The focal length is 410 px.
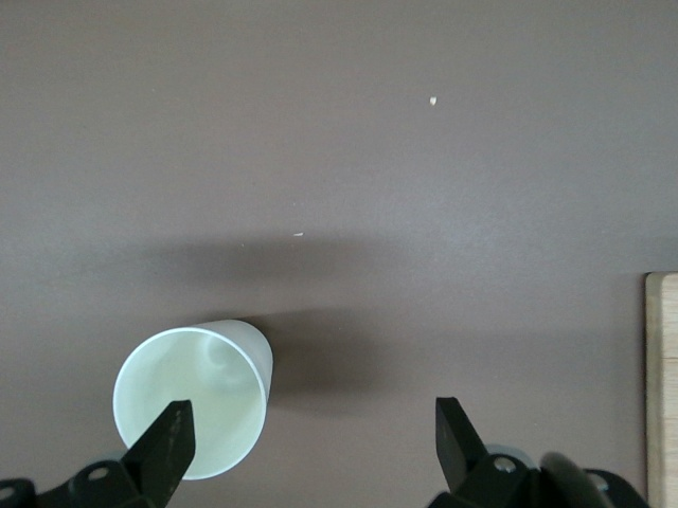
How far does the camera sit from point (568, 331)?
270 mm

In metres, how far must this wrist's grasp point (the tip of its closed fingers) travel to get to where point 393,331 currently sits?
0.122

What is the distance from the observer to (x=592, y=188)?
0.267 meters

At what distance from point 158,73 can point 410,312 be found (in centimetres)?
23.9

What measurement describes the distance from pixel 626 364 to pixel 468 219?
14.2 cm

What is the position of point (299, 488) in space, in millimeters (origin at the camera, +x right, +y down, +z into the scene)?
(-29, 162, 283)

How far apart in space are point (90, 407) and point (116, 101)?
218 millimetres

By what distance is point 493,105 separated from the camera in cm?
27.0

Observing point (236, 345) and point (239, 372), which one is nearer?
point (236, 345)

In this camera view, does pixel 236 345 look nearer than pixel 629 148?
Yes

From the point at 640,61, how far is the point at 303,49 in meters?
0.221

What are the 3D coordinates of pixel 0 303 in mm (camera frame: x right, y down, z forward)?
(-245, 34, 292)

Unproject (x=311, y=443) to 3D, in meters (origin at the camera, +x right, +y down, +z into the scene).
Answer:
(-0.020, 0.130, 0.282)

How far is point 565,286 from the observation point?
27.0 cm

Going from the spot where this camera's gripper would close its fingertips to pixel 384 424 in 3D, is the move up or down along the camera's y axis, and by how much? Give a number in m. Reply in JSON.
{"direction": "down", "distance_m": 0.056}

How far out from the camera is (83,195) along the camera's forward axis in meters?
0.287

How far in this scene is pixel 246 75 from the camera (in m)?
0.278

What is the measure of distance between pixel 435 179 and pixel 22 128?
0.958 feet

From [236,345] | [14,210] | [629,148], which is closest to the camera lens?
[236,345]

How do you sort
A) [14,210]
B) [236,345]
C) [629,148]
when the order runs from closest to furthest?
1. [236,345]
2. [629,148]
3. [14,210]

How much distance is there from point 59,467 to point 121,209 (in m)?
0.191

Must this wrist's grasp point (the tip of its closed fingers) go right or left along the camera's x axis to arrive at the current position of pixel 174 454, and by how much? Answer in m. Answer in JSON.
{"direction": "left", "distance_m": 0.043}

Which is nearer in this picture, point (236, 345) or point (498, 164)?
point (236, 345)

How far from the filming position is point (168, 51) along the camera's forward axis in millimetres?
281

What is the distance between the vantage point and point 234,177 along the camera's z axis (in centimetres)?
28.0

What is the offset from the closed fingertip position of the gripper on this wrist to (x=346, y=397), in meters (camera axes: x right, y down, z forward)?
(0.014, 0.037, 0.116)

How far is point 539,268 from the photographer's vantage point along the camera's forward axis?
27.0 cm
